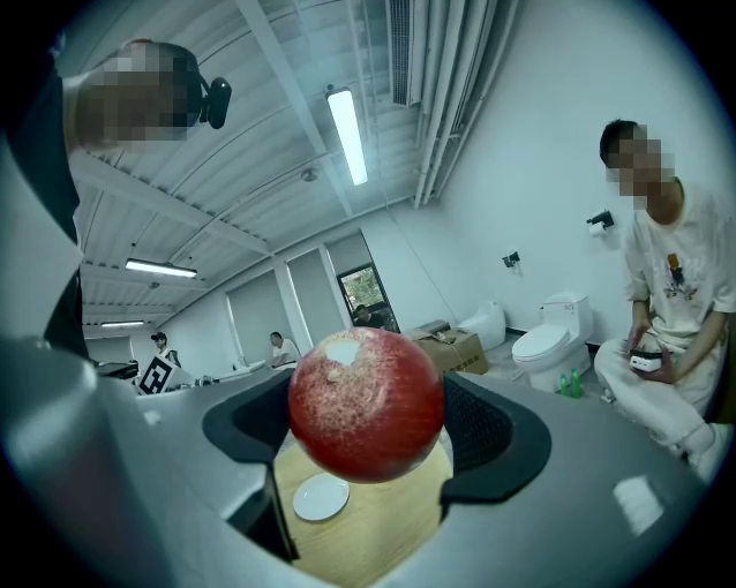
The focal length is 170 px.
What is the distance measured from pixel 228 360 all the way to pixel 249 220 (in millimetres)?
3048

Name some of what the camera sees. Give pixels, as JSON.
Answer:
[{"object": "apple", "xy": [366, 402]}, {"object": "small white plate", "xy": [322, 498]}]

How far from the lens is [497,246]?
6.018ft

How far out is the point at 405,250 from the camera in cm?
295.6

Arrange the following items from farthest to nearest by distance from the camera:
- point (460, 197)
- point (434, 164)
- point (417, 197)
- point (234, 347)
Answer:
point (234, 347), point (417, 197), point (460, 197), point (434, 164)

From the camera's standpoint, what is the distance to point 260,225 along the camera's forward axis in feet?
7.836

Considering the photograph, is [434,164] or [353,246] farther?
[353,246]

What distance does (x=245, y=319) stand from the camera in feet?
10.860

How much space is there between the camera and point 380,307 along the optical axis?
3.175 meters

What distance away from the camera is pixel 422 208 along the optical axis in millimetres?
2929

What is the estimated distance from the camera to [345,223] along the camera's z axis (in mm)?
3161

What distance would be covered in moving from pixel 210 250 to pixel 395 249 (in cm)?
324.8

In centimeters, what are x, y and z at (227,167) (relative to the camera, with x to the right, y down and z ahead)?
(-144.0, -128.1, 123.3)

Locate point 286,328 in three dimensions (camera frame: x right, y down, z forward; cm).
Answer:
(-159.8, 67.7, 321.2)

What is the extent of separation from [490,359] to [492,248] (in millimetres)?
1408

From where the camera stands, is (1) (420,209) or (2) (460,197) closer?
(2) (460,197)

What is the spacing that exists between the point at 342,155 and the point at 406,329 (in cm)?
273.5

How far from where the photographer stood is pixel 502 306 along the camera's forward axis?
6.956 feet
